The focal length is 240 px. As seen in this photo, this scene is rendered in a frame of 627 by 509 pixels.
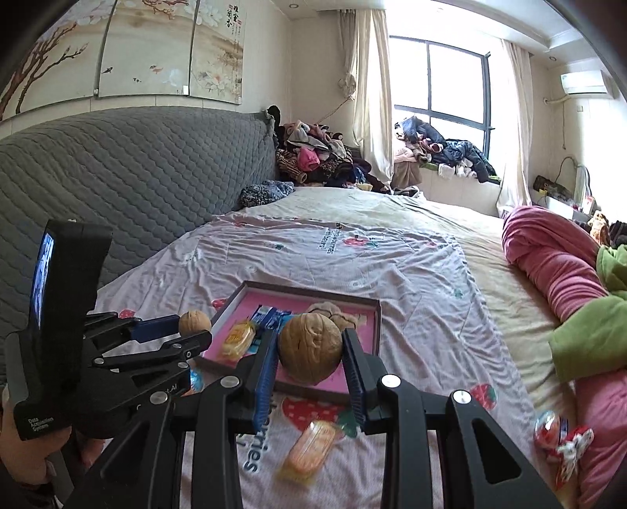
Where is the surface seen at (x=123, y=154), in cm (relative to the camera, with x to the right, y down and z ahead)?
(-65.2, -41.5, 56.6)

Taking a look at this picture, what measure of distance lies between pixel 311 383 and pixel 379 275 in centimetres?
50.9

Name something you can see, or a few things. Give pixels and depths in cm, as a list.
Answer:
- yellow wrapped snack (310, 450): 22.6 cm
- box (377, 317): 45.5 cm

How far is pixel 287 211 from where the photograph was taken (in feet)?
3.68

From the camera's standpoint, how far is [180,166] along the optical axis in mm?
840

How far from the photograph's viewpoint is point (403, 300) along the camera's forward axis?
0.51 metres

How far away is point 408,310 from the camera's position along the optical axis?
0.48 m

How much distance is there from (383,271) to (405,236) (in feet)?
1.00

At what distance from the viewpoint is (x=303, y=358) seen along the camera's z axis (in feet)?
0.34

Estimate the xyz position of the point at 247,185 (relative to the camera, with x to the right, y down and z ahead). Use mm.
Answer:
(-387, -534, 1348)

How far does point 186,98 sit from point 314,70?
1788mm

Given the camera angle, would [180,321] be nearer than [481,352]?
Yes

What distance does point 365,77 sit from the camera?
1812 mm

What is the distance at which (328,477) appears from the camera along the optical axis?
0.689ft

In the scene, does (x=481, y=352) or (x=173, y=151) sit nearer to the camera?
(x=481, y=352)

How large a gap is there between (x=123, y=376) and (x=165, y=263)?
651 millimetres

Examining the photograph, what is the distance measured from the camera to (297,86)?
2103mm

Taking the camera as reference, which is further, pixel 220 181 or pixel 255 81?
pixel 255 81
